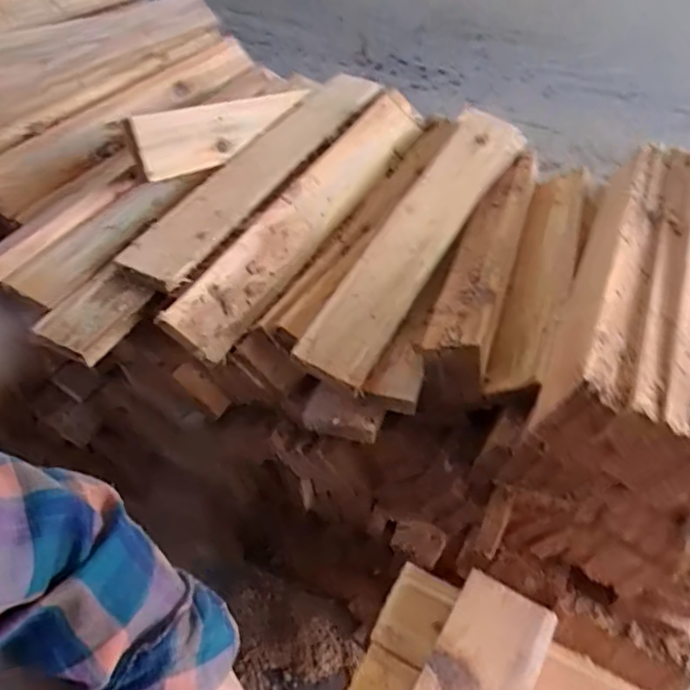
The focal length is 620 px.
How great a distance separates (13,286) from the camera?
0.66m

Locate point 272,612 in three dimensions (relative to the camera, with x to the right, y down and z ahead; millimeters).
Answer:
(-155, 570, 1326)

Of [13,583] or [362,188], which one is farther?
[362,188]

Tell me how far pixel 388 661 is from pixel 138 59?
856 mm

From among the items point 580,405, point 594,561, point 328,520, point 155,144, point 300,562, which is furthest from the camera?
point 300,562

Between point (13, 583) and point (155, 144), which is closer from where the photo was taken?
point (13, 583)

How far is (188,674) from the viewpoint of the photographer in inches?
13.88

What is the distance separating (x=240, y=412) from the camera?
789 mm

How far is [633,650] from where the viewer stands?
24.98 inches

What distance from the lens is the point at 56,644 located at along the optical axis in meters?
0.33

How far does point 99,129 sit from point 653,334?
2.328 ft

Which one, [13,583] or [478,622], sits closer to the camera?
[13,583]

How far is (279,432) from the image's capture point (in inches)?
28.29

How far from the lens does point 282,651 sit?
1280mm

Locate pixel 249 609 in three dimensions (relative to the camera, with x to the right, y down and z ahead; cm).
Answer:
(-20.5, 57.0, 134.2)

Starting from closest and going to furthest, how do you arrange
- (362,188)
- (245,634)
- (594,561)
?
(594,561) → (362,188) → (245,634)

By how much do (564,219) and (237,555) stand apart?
0.80 metres

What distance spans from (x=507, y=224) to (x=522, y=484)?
0.30 m

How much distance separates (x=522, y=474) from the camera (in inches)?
21.45

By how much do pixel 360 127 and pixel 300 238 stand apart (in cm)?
20.8

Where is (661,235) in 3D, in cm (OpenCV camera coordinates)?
(31.3, -10.9, 61.6)

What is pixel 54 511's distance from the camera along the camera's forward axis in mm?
308

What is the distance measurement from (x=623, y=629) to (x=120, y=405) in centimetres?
78.5
